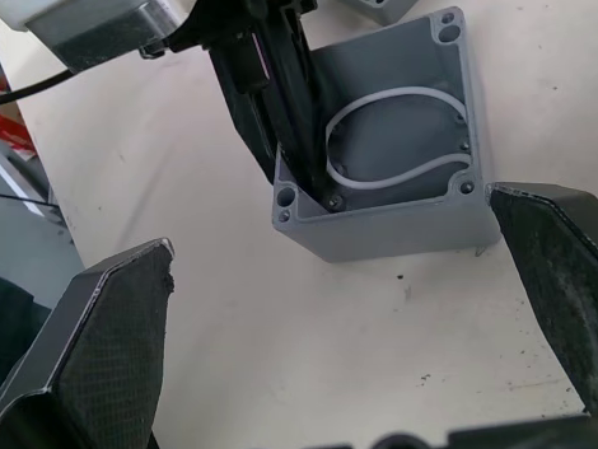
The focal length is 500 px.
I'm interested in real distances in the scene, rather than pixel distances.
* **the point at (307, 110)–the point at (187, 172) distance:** 10.1 centimeters
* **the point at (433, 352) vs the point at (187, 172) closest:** the point at (433, 352)
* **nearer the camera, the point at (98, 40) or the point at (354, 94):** the point at (98, 40)
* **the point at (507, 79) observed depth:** 20.4 centimeters
